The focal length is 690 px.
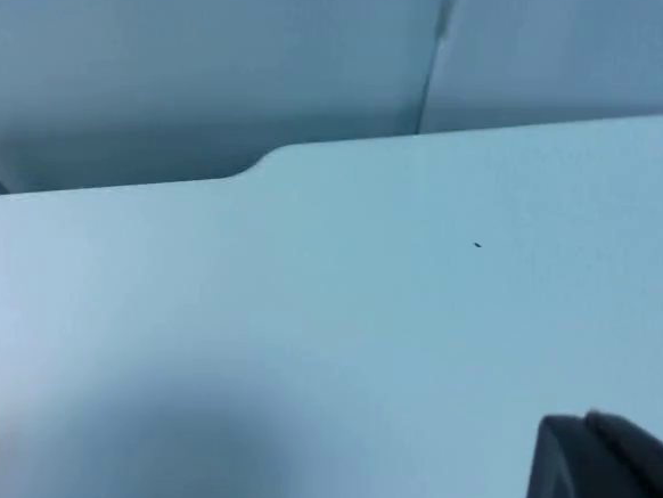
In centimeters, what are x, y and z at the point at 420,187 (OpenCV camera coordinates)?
(7.6, -5.3, 59.7)

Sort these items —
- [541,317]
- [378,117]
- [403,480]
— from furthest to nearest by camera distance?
1. [378,117]
2. [541,317]
3. [403,480]

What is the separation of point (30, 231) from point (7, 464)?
0.623ft

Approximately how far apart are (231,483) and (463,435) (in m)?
0.169

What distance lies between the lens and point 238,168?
0.685m

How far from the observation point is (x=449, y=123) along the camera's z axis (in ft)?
2.121

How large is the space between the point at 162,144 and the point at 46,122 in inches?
3.91

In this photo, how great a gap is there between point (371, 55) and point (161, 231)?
0.733 ft

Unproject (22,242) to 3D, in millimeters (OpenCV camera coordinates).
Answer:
(-254, -5, 571)

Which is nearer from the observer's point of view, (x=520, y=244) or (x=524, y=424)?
(x=524, y=424)

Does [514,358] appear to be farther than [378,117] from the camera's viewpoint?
No

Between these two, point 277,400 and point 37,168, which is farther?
point 37,168

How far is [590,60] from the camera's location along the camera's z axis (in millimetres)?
585

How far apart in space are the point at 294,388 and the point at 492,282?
179 mm

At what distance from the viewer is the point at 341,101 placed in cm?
61.1

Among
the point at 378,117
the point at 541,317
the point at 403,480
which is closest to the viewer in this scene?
the point at 403,480

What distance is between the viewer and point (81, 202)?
58.9 cm

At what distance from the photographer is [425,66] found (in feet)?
1.902

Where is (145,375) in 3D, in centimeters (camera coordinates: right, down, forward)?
(-14.0, 9.5, 51.9)

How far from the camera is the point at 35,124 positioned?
610 millimetres

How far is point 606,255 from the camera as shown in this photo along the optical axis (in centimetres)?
56.8

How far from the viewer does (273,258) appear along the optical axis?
1.857ft

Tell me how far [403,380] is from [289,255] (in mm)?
137
